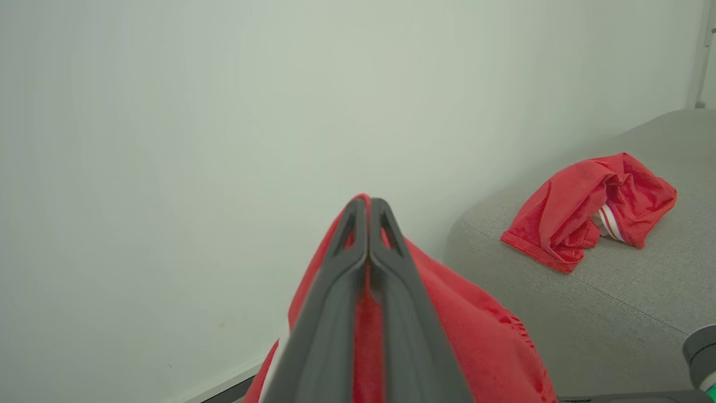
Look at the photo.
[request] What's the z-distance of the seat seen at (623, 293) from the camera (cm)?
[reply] 39.6 cm
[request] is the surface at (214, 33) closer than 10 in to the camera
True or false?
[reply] false
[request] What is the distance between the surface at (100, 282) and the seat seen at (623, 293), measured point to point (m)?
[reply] 0.737 m
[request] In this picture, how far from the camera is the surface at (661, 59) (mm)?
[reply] 968 mm
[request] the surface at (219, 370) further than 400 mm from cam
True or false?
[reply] true
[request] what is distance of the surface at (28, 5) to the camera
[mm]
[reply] 329 mm
